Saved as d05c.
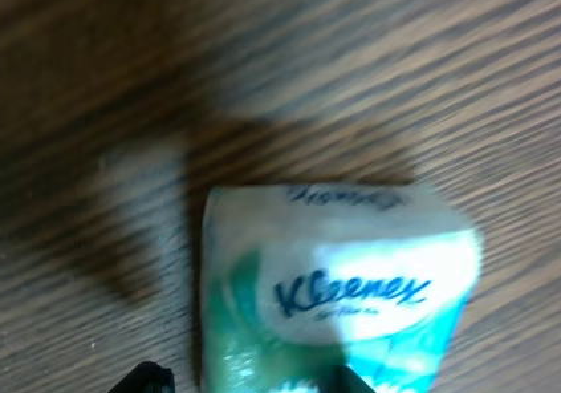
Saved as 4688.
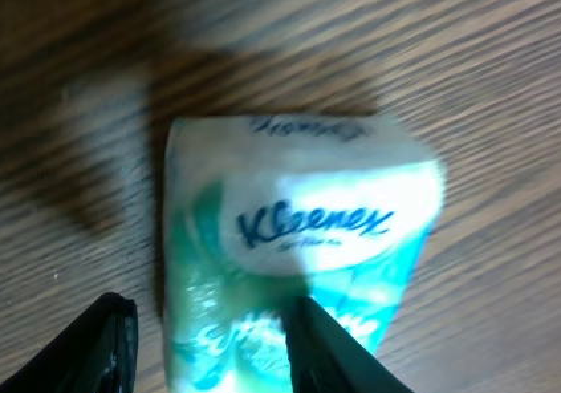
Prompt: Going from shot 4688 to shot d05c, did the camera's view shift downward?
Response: No

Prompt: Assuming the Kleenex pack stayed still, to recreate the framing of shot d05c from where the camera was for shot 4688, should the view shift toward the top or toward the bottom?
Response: Toward the top

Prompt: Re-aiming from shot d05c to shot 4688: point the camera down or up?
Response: Down

